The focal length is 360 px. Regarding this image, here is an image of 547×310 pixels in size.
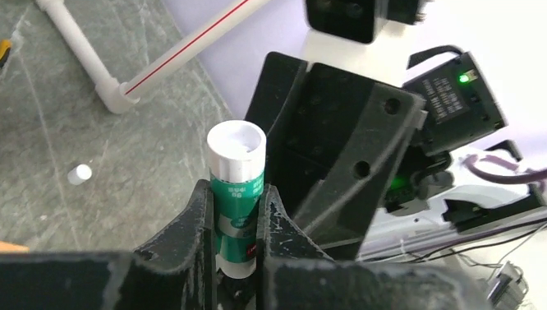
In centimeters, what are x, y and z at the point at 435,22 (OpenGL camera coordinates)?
(31.3, 25.6, -69.0)

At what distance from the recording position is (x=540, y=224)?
732mm

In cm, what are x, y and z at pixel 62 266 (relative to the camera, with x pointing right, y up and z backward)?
(-2.0, -1.1, -3.3)

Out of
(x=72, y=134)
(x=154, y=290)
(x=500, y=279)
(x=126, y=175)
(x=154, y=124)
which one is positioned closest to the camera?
(x=154, y=290)

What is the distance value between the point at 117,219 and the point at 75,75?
8.35 inches

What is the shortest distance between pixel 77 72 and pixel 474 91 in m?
0.489

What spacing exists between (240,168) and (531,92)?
806 millimetres

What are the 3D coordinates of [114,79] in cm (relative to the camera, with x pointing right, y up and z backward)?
(-23.0, 10.9, -49.9)

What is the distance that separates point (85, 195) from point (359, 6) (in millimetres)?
396

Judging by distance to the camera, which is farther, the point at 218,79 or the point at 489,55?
the point at 218,79

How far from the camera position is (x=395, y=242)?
0.877m

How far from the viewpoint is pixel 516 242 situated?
77.3 cm

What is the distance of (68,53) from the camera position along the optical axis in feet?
1.602

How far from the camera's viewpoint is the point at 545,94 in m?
0.710

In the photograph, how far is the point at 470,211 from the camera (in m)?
0.493

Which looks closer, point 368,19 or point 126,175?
point 368,19

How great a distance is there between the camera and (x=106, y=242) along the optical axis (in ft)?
1.409

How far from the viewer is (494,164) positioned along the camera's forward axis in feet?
1.346

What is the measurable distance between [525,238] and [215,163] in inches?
33.67

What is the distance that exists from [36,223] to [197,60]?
50.3 centimetres

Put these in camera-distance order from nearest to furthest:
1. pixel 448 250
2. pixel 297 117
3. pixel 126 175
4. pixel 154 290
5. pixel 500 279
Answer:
1. pixel 154 290
2. pixel 297 117
3. pixel 126 175
4. pixel 500 279
5. pixel 448 250

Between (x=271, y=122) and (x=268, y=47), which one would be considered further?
(x=268, y=47)

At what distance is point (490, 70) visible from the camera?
0.716 meters
